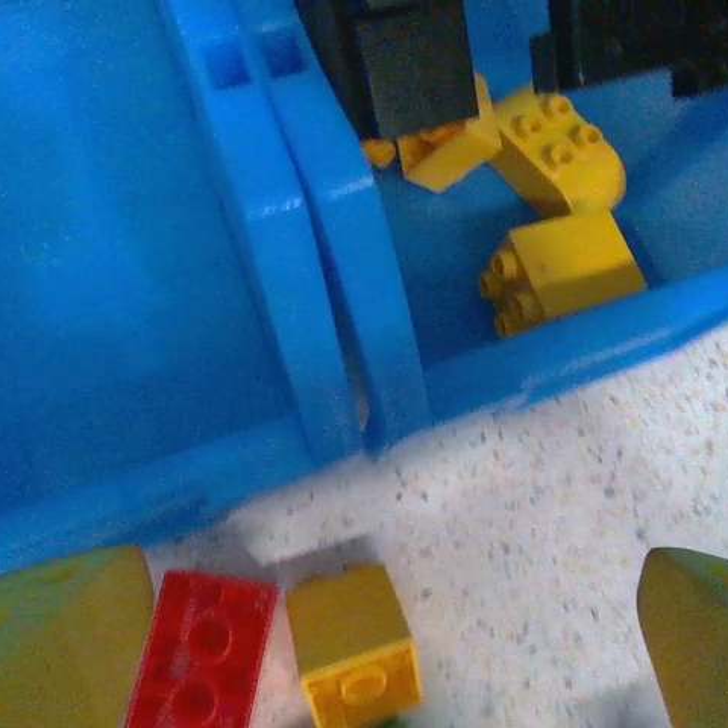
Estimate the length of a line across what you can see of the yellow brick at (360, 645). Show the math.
Real span ~ 3.0 cm
Edge pixels: (299, 666), (409, 630)
Span in the image = sqrt((409 - 299)**2 + (666 - 630)**2) = 116 px
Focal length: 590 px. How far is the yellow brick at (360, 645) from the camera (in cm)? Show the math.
Distance from the camera = focal length * real span / span in the image = 590 * 3.0 / 116 = 15.3 cm
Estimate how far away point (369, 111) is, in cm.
10.7
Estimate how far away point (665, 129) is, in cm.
21.7
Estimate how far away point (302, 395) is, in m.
0.12
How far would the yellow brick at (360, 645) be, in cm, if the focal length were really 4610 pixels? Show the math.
Distance from the camera = focal length * real span / span in the image = 4610 * 3.0 / 116 = 119.2 cm
